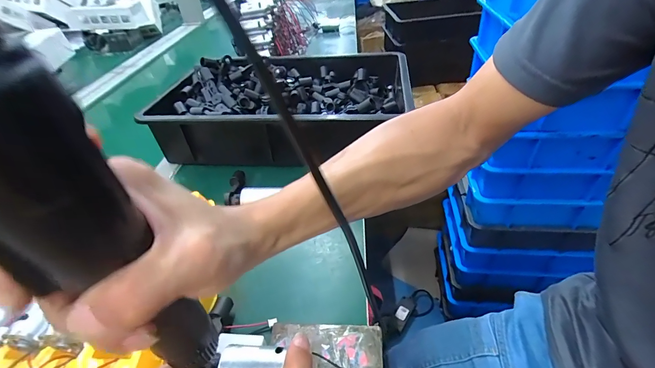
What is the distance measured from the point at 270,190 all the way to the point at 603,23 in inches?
13.64

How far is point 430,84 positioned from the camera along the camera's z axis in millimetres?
1257

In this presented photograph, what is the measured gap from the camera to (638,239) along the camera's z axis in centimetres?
24.0

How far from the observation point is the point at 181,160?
1.763 feet

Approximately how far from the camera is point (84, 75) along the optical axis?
3.778 ft

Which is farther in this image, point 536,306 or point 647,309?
point 536,306

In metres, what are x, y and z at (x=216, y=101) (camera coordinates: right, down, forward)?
(-0.179, -0.134, 0.524)

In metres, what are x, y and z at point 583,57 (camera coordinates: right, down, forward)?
(0.165, -0.082, 0.211)

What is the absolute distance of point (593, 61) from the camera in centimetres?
21.0

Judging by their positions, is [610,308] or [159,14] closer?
[610,308]

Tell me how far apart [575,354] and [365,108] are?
1.276 feet

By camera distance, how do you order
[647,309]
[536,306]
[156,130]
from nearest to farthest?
1. [647,309]
2. [536,306]
3. [156,130]

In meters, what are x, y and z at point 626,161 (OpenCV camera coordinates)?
(0.200, -0.015, 0.219)

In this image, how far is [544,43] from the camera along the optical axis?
222mm

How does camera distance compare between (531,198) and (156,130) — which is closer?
(156,130)

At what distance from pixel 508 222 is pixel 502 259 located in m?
0.155

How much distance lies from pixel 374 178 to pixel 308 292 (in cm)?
16.5

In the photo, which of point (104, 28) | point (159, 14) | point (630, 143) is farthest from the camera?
point (159, 14)

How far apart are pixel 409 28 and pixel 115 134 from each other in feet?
3.984

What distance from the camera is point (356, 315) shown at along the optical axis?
343 mm

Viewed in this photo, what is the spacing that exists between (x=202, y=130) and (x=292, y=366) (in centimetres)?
38.7

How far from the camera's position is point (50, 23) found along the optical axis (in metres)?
1.145

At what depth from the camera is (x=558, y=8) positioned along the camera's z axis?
0.711ft
